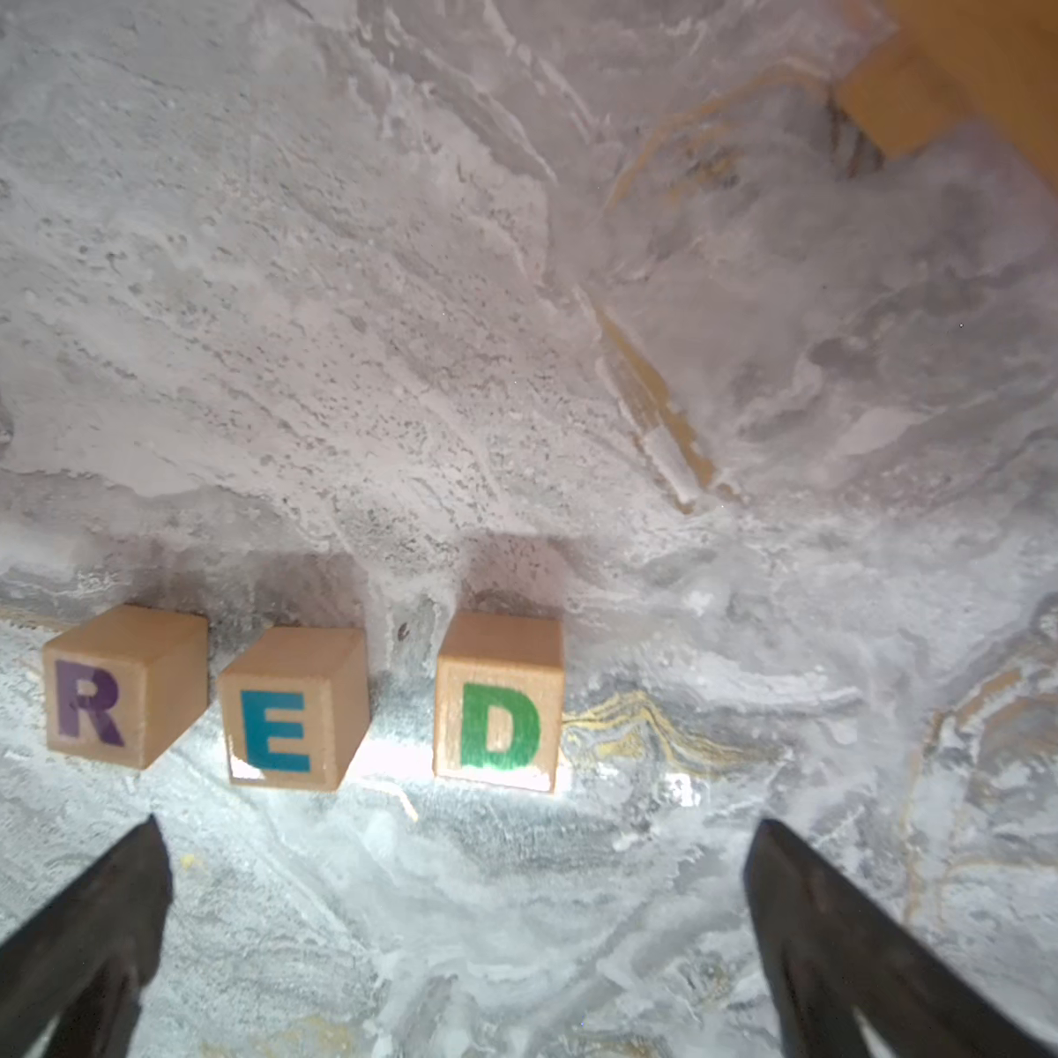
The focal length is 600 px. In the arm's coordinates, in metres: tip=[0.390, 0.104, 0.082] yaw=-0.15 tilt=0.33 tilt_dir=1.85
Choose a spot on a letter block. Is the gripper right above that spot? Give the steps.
Letter block: pixel (503, 655)
Spot straight below the gripper: (477, 722)
Offset right in the image ≈ 0.005 m
Offset up in the image ≈ 0.013 m
Image right, in the arm's axes = (cos(yaw), sin(yaw)) = (cos(-0.15), sin(-0.15)) = (0.989, -0.149)
Image up, in the arm's axes = (-sin(yaw), cos(yaw)) = (0.149, 0.989)
Move = offset right · image right + offset up · image up = 0.005 · (0.989, -0.149) + 0.013 · (0.149, 0.989) = (0.007, 0.012) m
Target = tip + move = (0.390, 0.104) + (0.007, 0.012) = (0.397, 0.116) m
Length of the move = √(0.007² + 0.012²) = 0.014 m
Lined up (within 0.02 m)? 0.014 < 0.02, so yes
